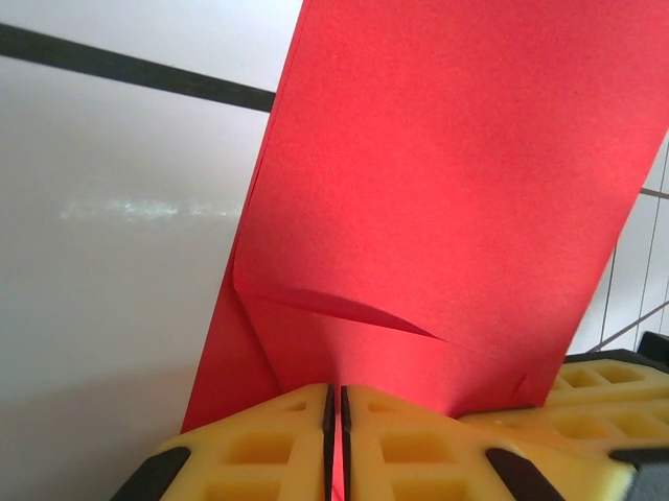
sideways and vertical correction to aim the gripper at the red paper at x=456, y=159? right by 0.028 metres / up by 0.049 metres
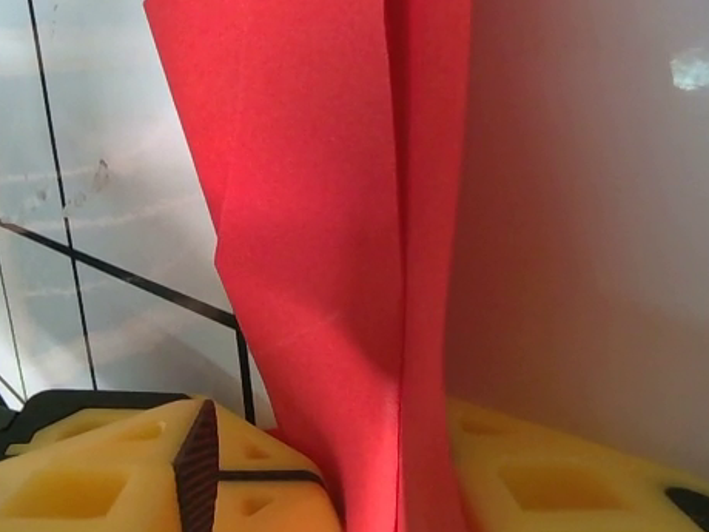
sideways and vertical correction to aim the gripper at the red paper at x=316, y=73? right by 0.001 metres / up by 0.048 metres
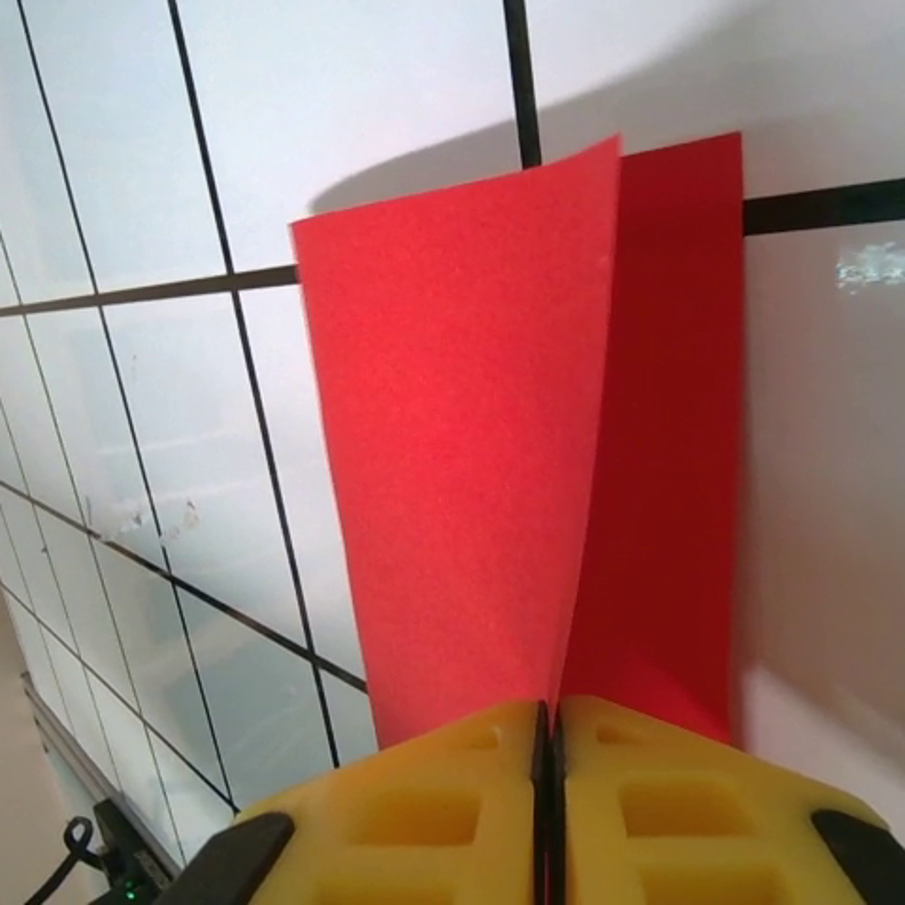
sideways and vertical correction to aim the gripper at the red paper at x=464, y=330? left by 0.013 metres / up by 0.039 metres
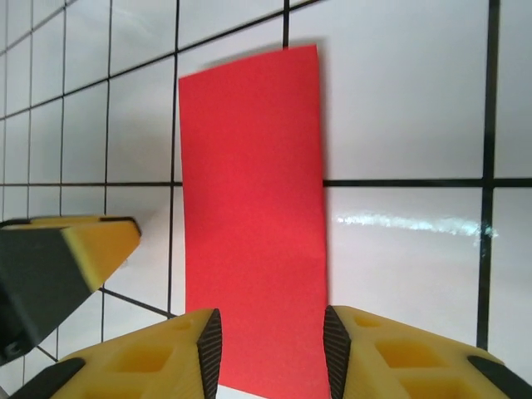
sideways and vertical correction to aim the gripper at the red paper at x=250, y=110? left by 0.012 metres / up by 0.033 metres
